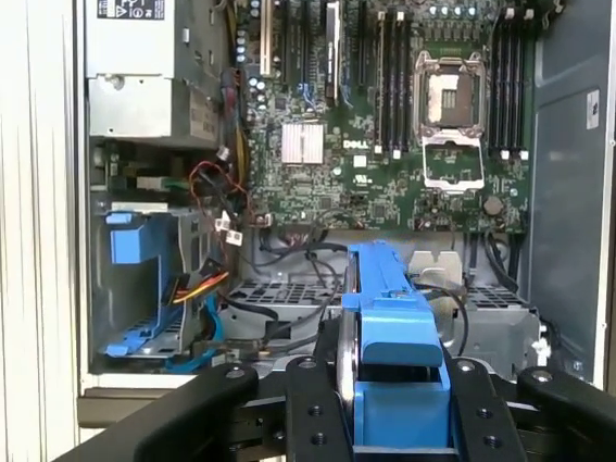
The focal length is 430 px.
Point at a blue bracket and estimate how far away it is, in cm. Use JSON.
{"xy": [399, 415], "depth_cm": 9.9}
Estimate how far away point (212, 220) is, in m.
0.411
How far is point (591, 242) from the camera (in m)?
0.341
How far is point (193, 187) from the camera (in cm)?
40.1
